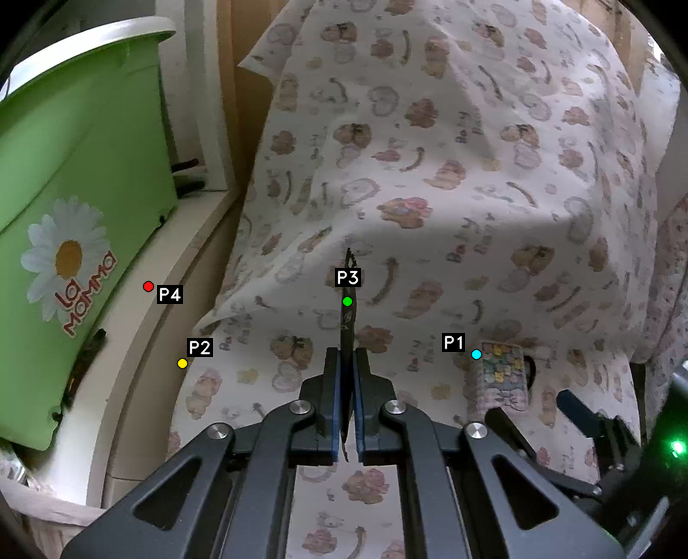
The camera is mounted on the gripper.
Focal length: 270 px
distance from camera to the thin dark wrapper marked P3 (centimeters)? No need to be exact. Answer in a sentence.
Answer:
It's roughly 11cm from the lens.
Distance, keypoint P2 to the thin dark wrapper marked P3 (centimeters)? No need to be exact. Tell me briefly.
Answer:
Somewhere around 28cm.
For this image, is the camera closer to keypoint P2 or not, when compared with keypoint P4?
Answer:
No.
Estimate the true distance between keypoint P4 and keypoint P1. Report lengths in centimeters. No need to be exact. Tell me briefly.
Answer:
Just about 34cm.
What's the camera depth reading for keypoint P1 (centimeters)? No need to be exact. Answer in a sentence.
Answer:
I'd estimate 21cm.
